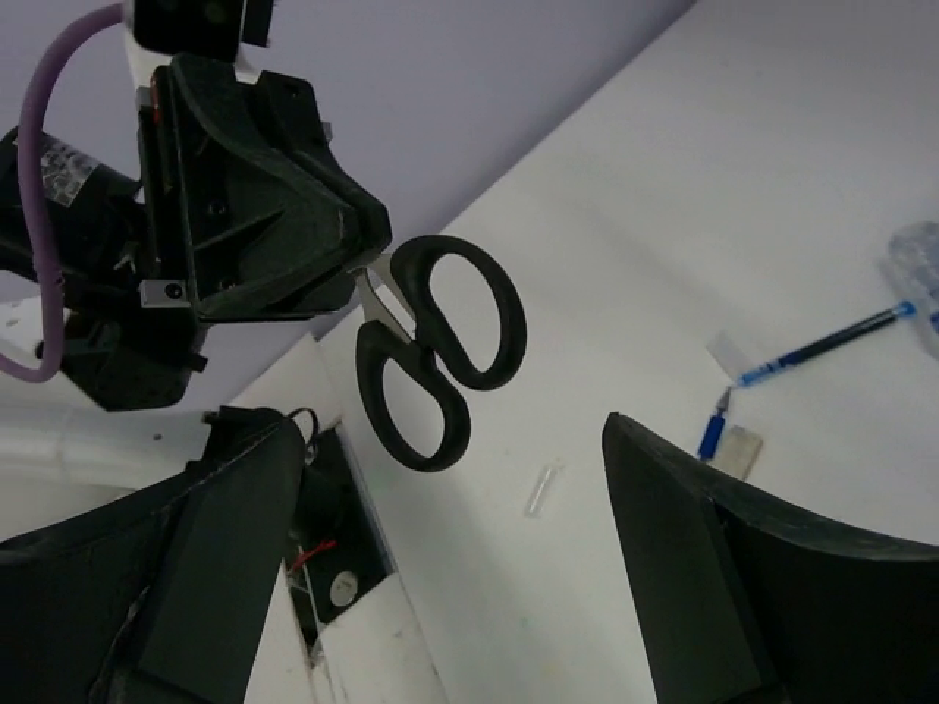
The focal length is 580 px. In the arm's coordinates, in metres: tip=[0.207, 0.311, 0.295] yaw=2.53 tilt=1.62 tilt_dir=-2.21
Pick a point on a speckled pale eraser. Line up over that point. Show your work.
Speckled pale eraser: at (738, 451)
Where the gripper would land: (714, 677)
Gap right in the picture ≈ 0.054 m
Gap up in the picture ≈ 0.120 m
Picture right, in the arm's axes = (cos(yaw), sin(yaw)) = (cos(2.53), sin(2.53)) = (-0.819, 0.574)
Picture up, in the arm's axes = (-sin(yaw), cos(yaw)) = (-0.574, -0.819)
Move = gap right × picture right + gap up × picture up = 0.054 × (-0.819, 0.574) + 0.120 × (-0.574, -0.819) = (-0.113, -0.067) m
Target = tip + move = (0.207, 0.311) + (-0.113, -0.067) = (0.094, 0.244) m
Distance to move = √((-0.113)² + (-0.067)²) = 0.131 m
Already lined up (within 0.02 m)? 0.131 ≥ 0.02, so no
